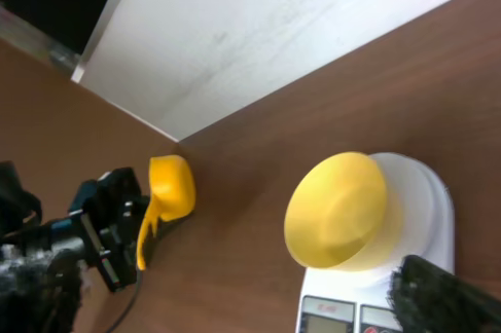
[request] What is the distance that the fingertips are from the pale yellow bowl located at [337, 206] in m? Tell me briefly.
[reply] Around 0.294 m to the pale yellow bowl located at [337, 206].
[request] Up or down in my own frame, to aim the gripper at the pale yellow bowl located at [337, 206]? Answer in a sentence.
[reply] In the gripper's frame, the vertical direction toward the pale yellow bowl located at [337, 206] is down.
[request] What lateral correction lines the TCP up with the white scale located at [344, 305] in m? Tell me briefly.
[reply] From here, 0.098 m right.
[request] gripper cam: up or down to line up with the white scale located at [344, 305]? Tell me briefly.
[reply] Down in the wrist-cam view.
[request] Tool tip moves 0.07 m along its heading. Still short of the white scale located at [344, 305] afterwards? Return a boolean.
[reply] true
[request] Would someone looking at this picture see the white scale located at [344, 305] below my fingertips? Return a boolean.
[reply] True.
